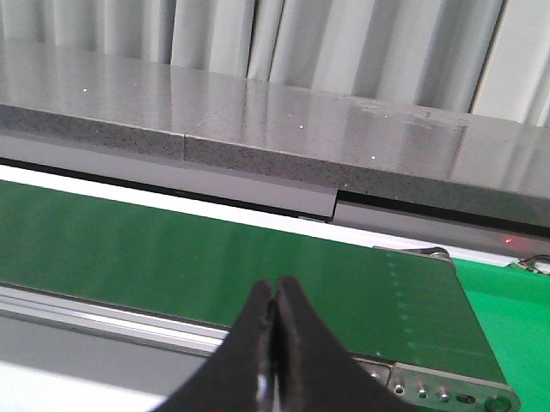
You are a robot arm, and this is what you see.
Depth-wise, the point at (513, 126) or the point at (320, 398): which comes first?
The point at (320, 398).
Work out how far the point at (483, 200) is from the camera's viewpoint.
About 56.0 cm.
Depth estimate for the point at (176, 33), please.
About 112.6 cm.
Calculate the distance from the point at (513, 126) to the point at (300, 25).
About 57.3 cm.
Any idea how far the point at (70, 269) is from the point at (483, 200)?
About 49.4 cm.
